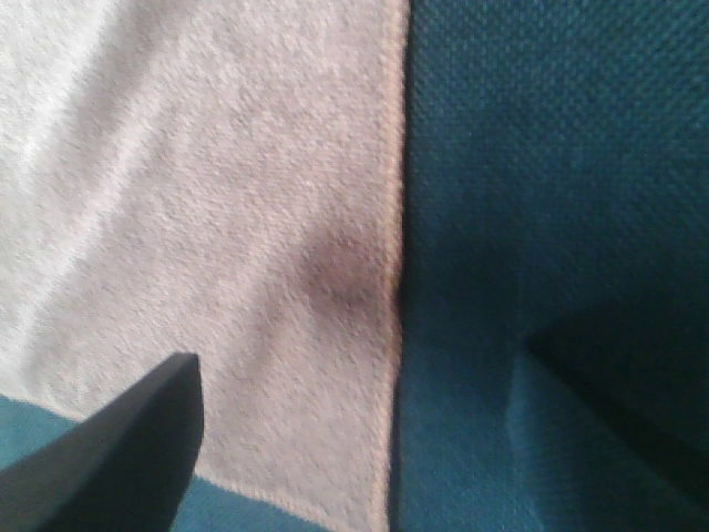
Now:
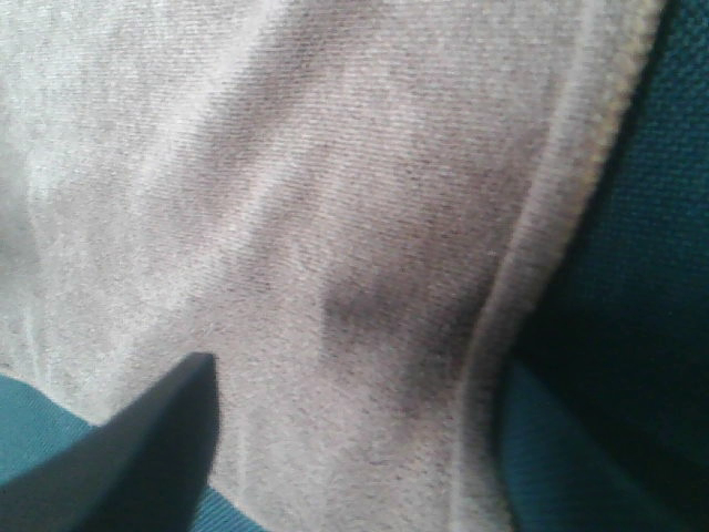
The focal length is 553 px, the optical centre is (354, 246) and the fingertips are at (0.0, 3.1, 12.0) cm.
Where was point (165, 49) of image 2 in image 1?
[34, 36]
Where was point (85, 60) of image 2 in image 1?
out of view
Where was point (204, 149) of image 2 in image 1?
[73, 122]
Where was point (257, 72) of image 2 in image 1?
[106, 45]
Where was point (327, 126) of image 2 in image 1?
[171, 89]
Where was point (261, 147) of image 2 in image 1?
[121, 114]
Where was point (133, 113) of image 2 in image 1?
[14, 99]
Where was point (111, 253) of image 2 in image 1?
[9, 232]
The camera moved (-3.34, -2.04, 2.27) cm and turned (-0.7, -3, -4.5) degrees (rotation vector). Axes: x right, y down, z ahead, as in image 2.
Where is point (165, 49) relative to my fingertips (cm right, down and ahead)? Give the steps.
Same point in image 1: (34, 36)
Lens distortion: small
With the camera's turn undone = (34, 36) rotated by (0.7, 3, 4.5) degrees = (87, 11)
Shift in x = 87 - 165 = -78 px
Pixels from centre = 87 - 354 = -267 px
Depth = (focal length * move right - pixels from centre * move ahead) / shift = (553 * (-3.34) - (-267) * 2.27) / (-78) = (-1847.02 - (-606.09)) / (-78) = -1240.93 / (-78) = 15.9 cm
Right of the camera = (x - centre x) * depth / focal length = (165 - 354) * 15.9 / 553 = -5.4 cm
Down from the camera = (y - centre y) * depth / focal length = (49 - 246) * 15.9 / 553 = -5.7 cm
From the fingertips = (right, down, depth) - fingertips = (-5.4, -5.7, 15.9) - (0.0, 3.1, 12.0) = (-5.4, -8.8, 3.9) cm
Would closing now pinch that exact spot? no
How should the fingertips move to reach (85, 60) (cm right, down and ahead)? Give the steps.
Same point in image 1: out of view, so can't triangulate
Estimated depth ≈ 18.3 cm
Right of the camera = (x - centre x) * depth / focal length = (85 - 354) * 18.3 / 553 = -8.9 cm
Down from the camera = (y - centre y) * depth / focal length = (60 - 246) * 18.3 / 553 = -6.2 cm
From the fingertips = (right, down, depth) - fingertips = (-8.9, -6.2, 18.3) - (0.0, 3.1, 12.0) = (-8.9, -9.3, 6.3) cm
Would closing now pinch that exact spot? no
